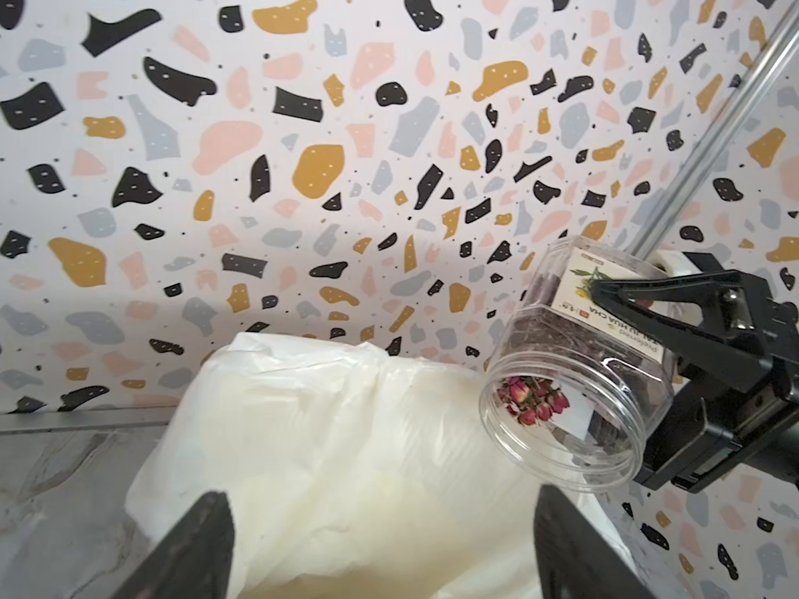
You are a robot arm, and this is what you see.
(1) What forward advance puts the fingertips level with the jar at <595, 405>?
a) 10.5 cm
b) 5.5 cm
c) 20.2 cm
d) 2.9 cm
Solution: a) 10.5 cm
(2) left or right to line up w/ the jar at <595, 405>?
a) left
b) right
Solution: b) right
(3) Tell me the sideways distance I'd have to cover to line up with the white bag at <381, 502>.
Solution: left by 0.3 cm
(4) How far must you still advance to be level with the white bag at <381, 502>?
a) 17.6 cm
b) 9.7 cm
Solution: a) 17.6 cm
